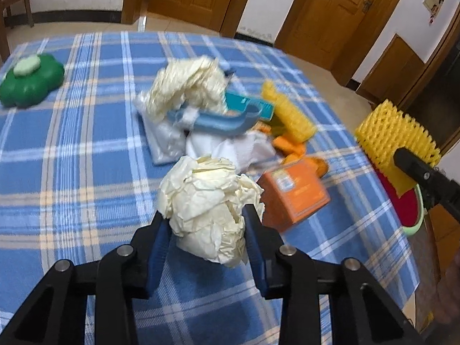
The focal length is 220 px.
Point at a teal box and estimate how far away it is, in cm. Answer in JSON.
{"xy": [235, 100], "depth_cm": 21.4}
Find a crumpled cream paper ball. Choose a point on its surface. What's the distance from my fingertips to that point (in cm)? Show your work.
Where the fingertips would meet: at (209, 210), depth: about 13.1 cm
Crumpled cream paper ball: at (209, 202), depth: about 10.0 cm
Forward = object depth - fingertip depth = 10.0 - 13.1 = -3.1 cm
Right of the fingertips: about 0.0 cm
Down from the fingertips: about -1.2 cm
Straight-line distance = sqrt(forward^2 + right^2 + down^2) = sqrt((-3.1)^2 + 0.0^2 + (-1.2)^2) = 3.3 cm
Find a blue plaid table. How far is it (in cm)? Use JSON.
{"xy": [34, 167], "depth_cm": 15.3}
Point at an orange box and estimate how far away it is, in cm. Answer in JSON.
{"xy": [294, 191], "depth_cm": 14.9}
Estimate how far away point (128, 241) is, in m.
0.146
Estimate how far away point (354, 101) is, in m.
1.846
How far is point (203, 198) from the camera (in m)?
0.100
